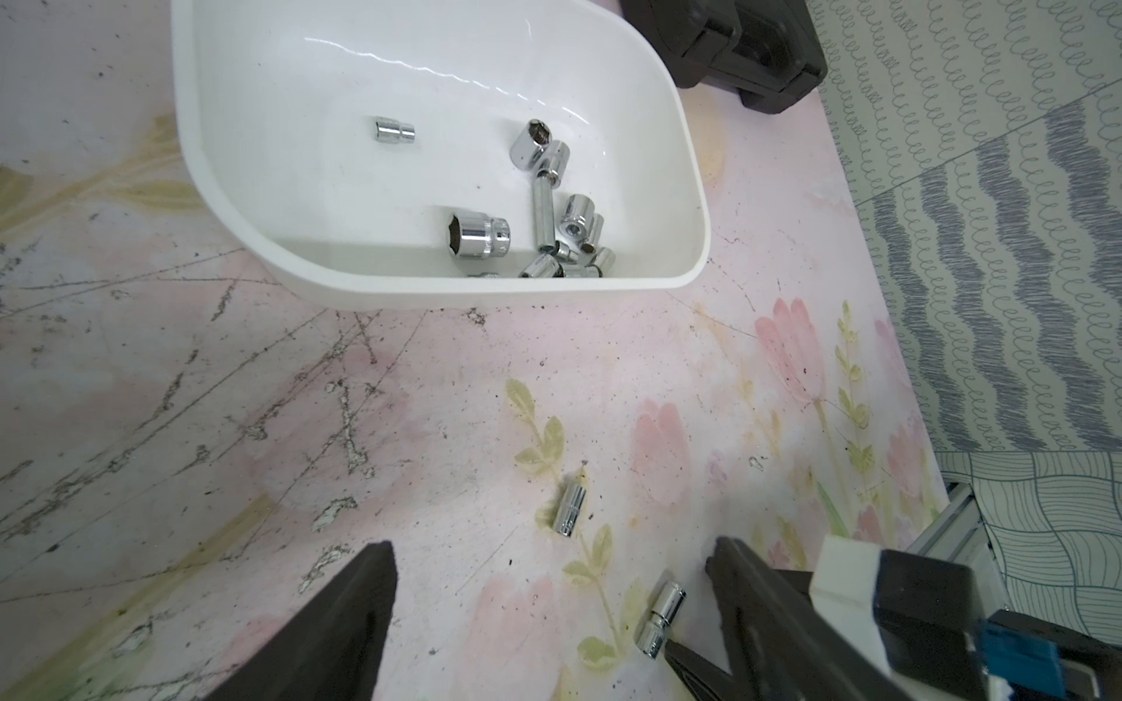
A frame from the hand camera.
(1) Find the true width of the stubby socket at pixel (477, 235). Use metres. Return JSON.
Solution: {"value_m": 0.033}
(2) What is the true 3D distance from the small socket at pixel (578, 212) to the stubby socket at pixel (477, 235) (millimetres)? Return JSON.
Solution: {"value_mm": 77}
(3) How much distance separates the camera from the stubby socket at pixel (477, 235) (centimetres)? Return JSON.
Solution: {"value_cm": 21.4}
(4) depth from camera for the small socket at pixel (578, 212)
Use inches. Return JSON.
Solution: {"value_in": 10.1}
